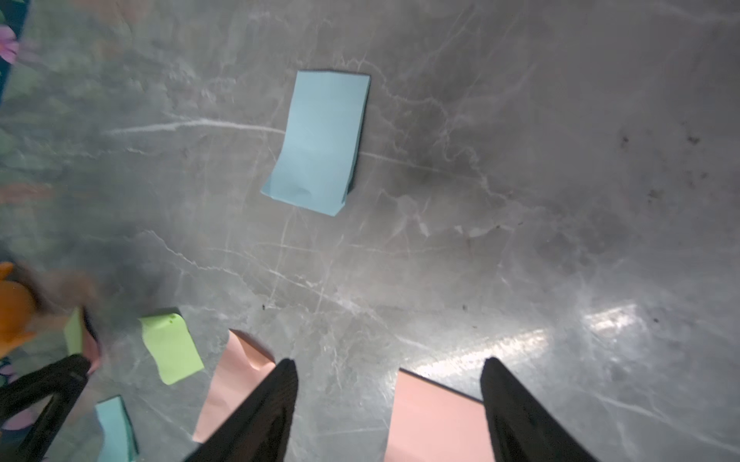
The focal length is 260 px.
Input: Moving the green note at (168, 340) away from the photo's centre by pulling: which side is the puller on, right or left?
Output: left
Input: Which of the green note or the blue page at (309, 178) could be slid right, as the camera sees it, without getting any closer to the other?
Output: the blue page
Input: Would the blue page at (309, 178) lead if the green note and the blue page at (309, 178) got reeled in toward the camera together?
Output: yes
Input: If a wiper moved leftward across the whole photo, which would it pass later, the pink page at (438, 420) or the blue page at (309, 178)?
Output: the blue page
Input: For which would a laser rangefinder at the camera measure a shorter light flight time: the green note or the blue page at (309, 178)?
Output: the blue page
